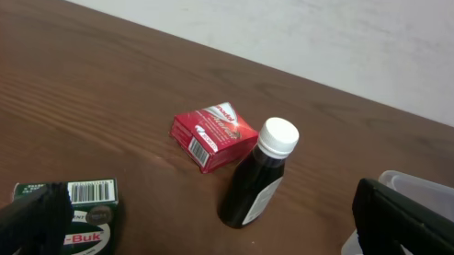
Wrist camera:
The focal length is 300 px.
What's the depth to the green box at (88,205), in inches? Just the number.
7.9

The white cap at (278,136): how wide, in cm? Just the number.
3.0

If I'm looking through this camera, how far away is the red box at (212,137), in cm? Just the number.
32.9

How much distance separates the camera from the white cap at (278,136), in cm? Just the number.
24.1

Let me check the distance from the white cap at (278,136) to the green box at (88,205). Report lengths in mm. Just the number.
150

